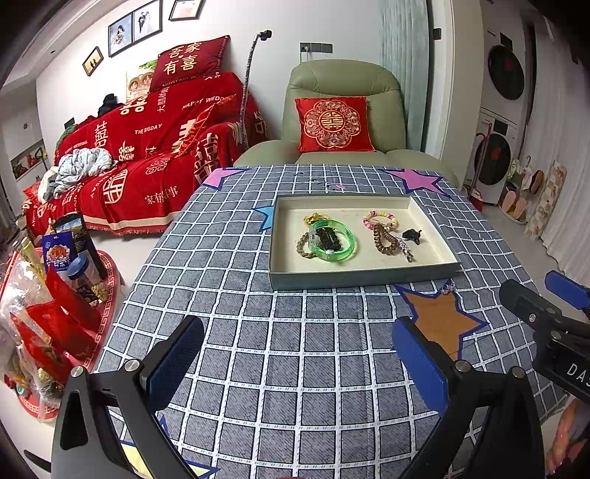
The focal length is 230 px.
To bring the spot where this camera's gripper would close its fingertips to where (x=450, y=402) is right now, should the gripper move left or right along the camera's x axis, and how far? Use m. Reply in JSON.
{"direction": "right", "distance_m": 0.049}

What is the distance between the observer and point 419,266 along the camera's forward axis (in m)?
0.28

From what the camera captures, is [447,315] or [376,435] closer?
[376,435]

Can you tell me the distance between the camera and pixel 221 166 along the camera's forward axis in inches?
39.90

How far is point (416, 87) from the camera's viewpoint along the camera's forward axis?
1.00 metres

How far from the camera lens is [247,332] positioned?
0.845ft

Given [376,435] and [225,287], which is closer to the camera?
[376,435]

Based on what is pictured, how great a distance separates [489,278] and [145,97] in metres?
2.28

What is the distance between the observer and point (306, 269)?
33.1 centimetres

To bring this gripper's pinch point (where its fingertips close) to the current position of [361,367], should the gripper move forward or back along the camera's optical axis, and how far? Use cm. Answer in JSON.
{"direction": "forward", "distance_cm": 8.9}

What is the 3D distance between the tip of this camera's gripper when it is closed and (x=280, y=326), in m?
0.14

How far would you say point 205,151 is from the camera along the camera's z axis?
959mm

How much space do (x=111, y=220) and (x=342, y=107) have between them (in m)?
1.64

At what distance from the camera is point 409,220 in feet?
1.39

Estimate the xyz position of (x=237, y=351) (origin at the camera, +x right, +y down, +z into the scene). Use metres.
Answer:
(-0.070, 0.115, 0.238)

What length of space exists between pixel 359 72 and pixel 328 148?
2.124 feet

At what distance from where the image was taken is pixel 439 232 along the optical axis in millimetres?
347

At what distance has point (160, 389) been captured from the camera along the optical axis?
6.1 cm

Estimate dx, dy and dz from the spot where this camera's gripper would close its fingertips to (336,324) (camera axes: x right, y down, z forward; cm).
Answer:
(4.7, 5.2, 13.1)

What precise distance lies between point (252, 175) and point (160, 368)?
61.1 cm

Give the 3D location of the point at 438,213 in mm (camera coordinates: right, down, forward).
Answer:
(323, -88, 444)

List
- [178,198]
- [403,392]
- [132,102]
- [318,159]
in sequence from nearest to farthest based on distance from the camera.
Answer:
1. [403,392]
2. [318,159]
3. [178,198]
4. [132,102]

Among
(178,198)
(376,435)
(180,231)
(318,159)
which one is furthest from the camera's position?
(178,198)

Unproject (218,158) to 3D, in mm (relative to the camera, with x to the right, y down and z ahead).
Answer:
(-388, -459, 997)

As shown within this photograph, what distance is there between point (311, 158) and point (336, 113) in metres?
0.33

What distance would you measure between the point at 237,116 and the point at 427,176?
3.535 feet

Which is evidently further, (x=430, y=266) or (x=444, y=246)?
(x=444, y=246)
